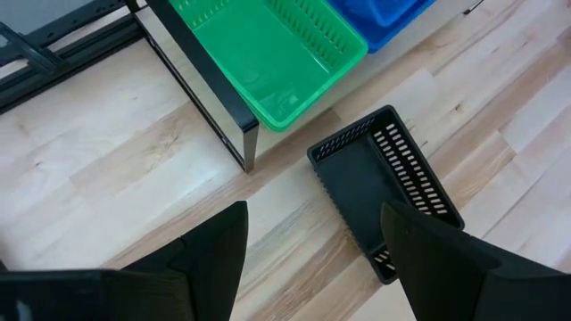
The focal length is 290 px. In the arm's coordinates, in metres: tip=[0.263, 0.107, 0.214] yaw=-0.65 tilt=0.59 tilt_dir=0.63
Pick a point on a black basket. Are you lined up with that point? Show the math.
Black basket: pixel (371, 166)
Where the gripper would land: (260, 222)
Gap right in the picture ≈ 0.136 m
Gap up in the picture ≈ 0.068 m
Picture right, in the arm's axes = (cos(yaw), sin(yaw)) = (cos(-0.65), sin(-0.65)) = (0.796, -0.605)
Picture up, in the arm's axes = (-sin(yaw), cos(yaw)) = (0.605, 0.796)
Move = gap right × picture right + gap up × picture up = 0.136 × (0.796, -0.605) + 0.068 × (0.605, 0.796) = (0.149, -0.028) m
Goal = tip + move = (0.263, 0.107) + (0.149, -0.028) = (0.412, 0.079) m
Distance to move = √(0.149² + (-0.028)²) = 0.152 m
Lined up (within 0.02 m)? 0.152 ≥ 0.02, so no
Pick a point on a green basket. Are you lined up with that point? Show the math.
Green basket: pixel (282, 45)
Where the gripper would land: (260, 222)
Gap right in the picture ≈ 0.013 m
Gap up in the picture ≈ 0.181 m
Picture right, in the arm's axes = (cos(yaw), sin(yaw)) = (cos(-0.65), sin(-0.65)) = (0.796, -0.605)
Picture up, in the arm's axes = (-sin(yaw), cos(yaw)) = (0.605, 0.796)
Move = gap right × picture right + gap up × picture up = 0.013 × (0.796, -0.605) + 0.181 × (0.605, 0.796) = (0.120, 0.136) m
Goal = tip + move = (0.263, 0.107) + (0.120, 0.136) = (0.383, 0.243) m
Distance to move = √(0.120² + 0.136²) = 0.181 m
Lined up (within 0.02 m)? 0.181 ≥ 0.02, so no
